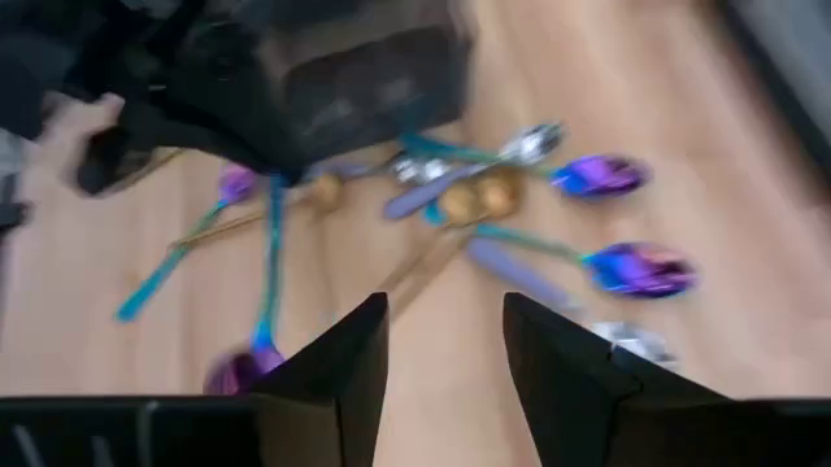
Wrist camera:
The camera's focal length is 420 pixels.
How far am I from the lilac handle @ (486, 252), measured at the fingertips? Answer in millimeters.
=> 242 millimeters.
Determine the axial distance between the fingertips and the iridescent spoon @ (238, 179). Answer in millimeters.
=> Something like 287 millimeters.
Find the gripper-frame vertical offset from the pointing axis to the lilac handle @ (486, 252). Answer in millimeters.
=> The gripper's vertical error to the lilac handle @ (486, 252), expressed in its own frame, is 79 millimeters down.
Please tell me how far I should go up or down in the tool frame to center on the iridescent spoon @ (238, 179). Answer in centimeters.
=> The up/down move of the end effector in its own frame that lines it up with the iridescent spoon @ (238, 179) is 3.2 centimeters down.
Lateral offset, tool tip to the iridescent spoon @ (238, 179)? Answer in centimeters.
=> 17.4 centimeters left to line up with the iridescent spoon @ (238, 179).
